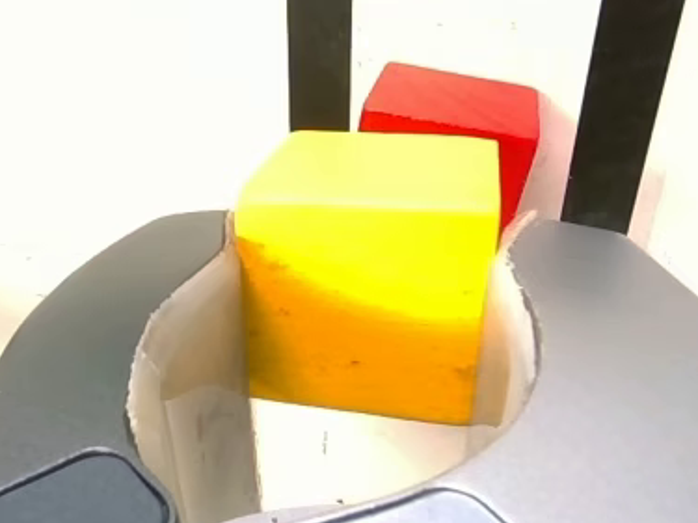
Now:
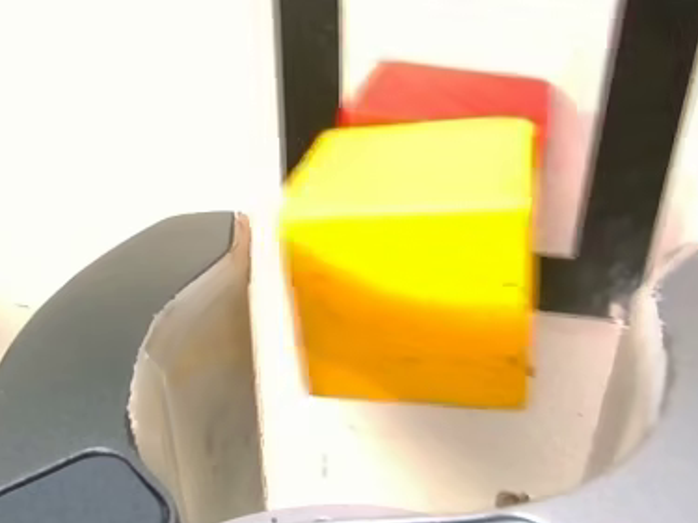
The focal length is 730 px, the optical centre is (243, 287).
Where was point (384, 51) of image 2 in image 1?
[392, 56]
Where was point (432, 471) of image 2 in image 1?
[425, 447]
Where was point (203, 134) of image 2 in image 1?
[219, 132]
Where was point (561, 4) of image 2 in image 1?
[548, 18]
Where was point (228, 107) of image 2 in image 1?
[242, 106]
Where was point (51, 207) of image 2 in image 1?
[69, 200]
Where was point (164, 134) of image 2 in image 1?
[182, 132]
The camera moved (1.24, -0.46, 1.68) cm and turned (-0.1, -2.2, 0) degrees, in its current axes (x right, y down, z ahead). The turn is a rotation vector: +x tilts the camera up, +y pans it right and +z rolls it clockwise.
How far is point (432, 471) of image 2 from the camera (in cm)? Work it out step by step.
In image 1: (425, 447)
Lens distortion: small
With the camera's turn undone = (425, 447) rotated by (0.1, 2.2, 0) degrees = (455, 447)
Disparity in y = 447 - 471 = -24 px
Pixels from centre = 447 - 287 = 160 px
Depth = (focal length * move down - pixels from centre * move ahead) / disparity = (730 * (-0.46) - 160 * 1.68) / (-24) = (-335.8 - 268.8) / (-24) = -604.6 / (-24) = 25.2 cm
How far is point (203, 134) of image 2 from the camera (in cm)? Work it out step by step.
In image 1: (219, 132)
Lens distortion: small
With the camera's turn undone = (219, 132) rotated by (0.1, 2.2, 0) degrees = (247, 131)
Disparity in x = 247 - 203 = 44 px
Pixels from centre = 247 - 243 = 4 px
Depth = (focal length * move right - pixels from centre * move ahead) / disparity = (730 * 1.24 - 4 * 1.68) / 44 = (905.2 - 6.72) / 44 = 898.48 / 44 = 20.4 cm
